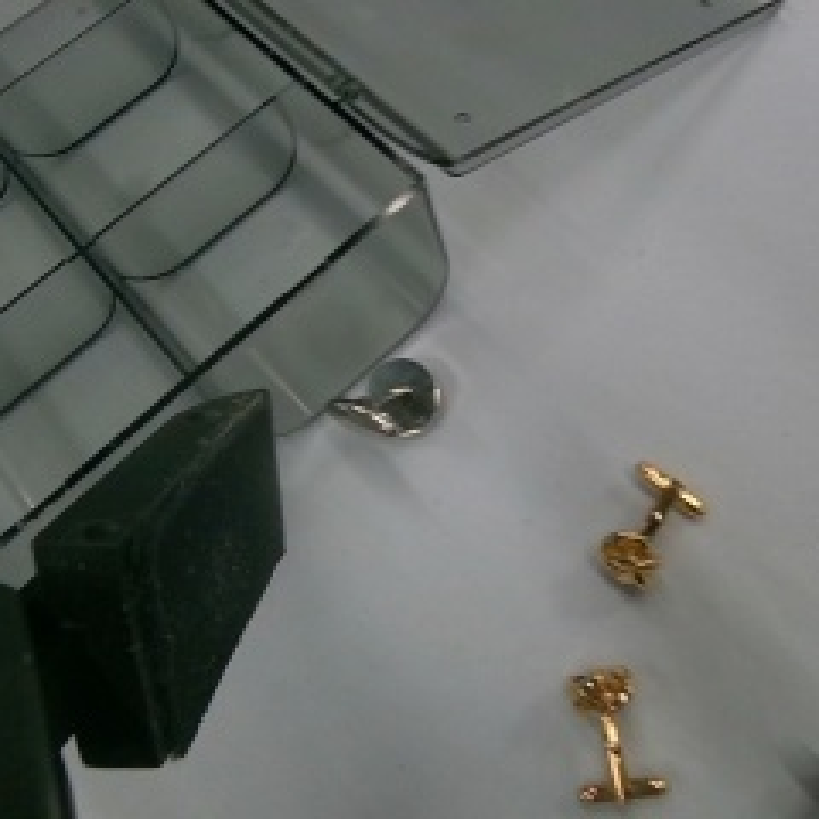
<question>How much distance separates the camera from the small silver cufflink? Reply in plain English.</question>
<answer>The small silver cufflink sits 6.9 inches from the camera.</answer>
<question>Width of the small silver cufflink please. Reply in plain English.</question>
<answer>To fit around the small silver cufflink, the fingers should spread 0.8 inches.</answer>
